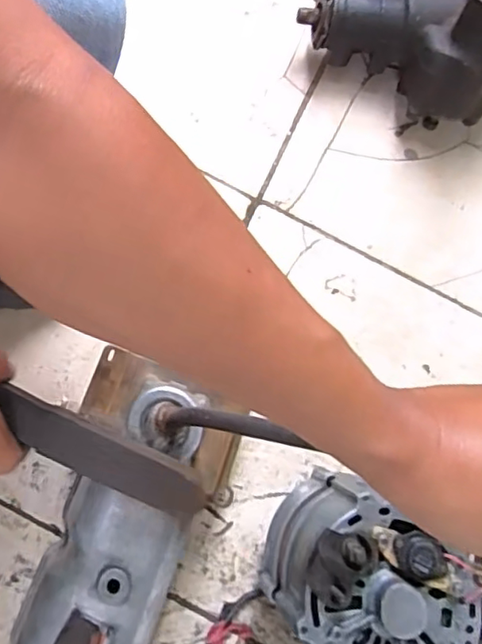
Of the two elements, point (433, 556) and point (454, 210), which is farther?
point (454, 210)

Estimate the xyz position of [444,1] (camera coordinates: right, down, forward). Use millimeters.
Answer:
(220, -348, 588)

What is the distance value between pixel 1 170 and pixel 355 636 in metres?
0.436

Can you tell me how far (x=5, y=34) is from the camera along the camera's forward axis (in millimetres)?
154

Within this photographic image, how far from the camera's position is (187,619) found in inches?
23.64

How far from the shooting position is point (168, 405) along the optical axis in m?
0.439

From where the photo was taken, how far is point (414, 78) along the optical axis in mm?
611

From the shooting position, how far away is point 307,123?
66.0 centimetres

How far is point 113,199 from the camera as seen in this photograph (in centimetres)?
18.4

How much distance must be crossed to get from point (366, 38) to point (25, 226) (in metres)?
0.556

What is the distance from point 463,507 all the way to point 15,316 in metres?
0.461

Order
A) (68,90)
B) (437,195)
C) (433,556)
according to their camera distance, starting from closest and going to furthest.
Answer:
(68,90) < (433,556) < (437,195)

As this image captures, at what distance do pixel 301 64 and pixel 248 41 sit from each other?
0.238 ft

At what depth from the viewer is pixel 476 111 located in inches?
24.50

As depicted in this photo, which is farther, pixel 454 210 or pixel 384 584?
pixel 454 210

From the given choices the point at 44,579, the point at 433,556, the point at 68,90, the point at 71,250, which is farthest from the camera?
the point at 44,579

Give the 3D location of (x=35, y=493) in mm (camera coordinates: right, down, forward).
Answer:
(-205, 161, 575)

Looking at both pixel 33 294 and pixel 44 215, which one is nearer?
pixel 44 215

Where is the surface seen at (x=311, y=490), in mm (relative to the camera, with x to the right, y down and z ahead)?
(58, 143, 562)

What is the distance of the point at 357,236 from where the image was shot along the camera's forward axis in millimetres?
662

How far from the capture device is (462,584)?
49.0 centimetres

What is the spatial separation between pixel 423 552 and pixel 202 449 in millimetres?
175

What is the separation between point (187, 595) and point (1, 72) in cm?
55.3
